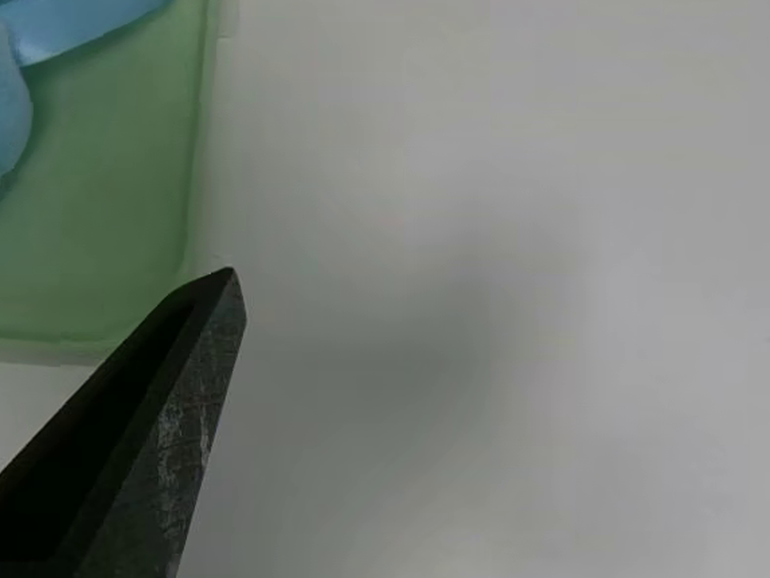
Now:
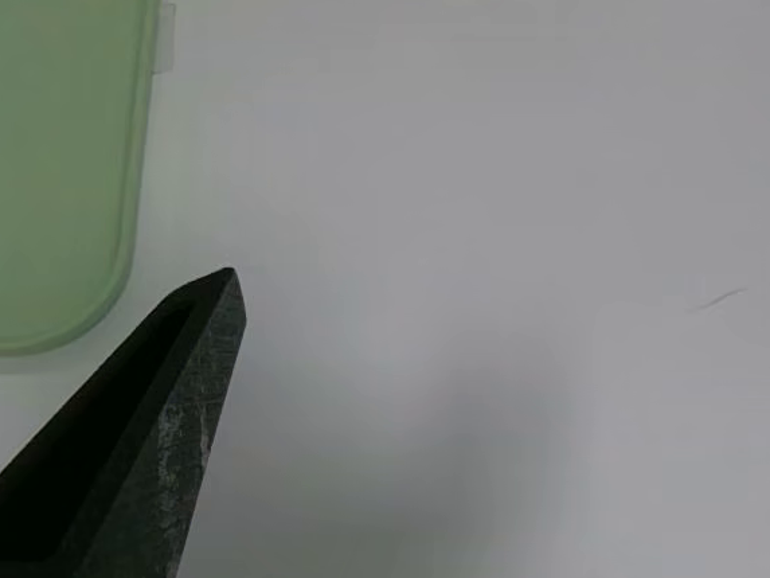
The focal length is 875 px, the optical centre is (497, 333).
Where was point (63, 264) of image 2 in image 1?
[126, 248]
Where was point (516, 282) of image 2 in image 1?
[589, 297]
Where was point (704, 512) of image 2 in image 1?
[757, 548]
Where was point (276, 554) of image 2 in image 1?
[336, 563]
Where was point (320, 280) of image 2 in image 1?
[388, 281]
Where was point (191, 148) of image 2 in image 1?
[257, 125]
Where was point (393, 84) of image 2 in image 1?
[473, 63]
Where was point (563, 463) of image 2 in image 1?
[622, 489]
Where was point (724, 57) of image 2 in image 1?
out of view
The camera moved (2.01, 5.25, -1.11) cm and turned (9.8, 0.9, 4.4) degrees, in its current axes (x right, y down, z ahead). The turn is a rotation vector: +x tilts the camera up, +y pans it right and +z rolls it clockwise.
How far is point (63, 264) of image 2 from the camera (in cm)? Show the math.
Same point in image 1: (126, 248)
Lens distortion: small
With the camera's turn undone = (126, 248) rotated by (-9.8, -0.9, -4.4) degrees = (110, 427)
Parallax in y = 427 − 264 = 163 px
Pixels from centre = 427 − 333 = 94 px
Depth = (focal length × move down − pixels from centre × move ahead) ÷ parallax = (875 × 5.25 − 94 × (-1.11)) ÷ 163 = (4593.75 − (-104.34)) ÷ 163 = 4698.09 ÷ 163 = 28.8 cm
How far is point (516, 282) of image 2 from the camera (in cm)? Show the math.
Same point in image 1: (589, 297)
Lens distortion: small
With the camera's turn undone = (589, 297) rotated by (-9.8, -0.9, -4.4) degrees = (578, 441)
Parallax in y = 441 − 282 = 159 px
Pixels from centre = 441 − 333 = 108 px
Depth = (focal length × move down − pixels from centre × move ahead) ÷ parallax = (875 × 5.25 − 108 × (-1.11)) ÷ 159 = (4593.75 − (-119.88)) ÷ 159 = 4713.63 ÷ 159 = 29.6 cm
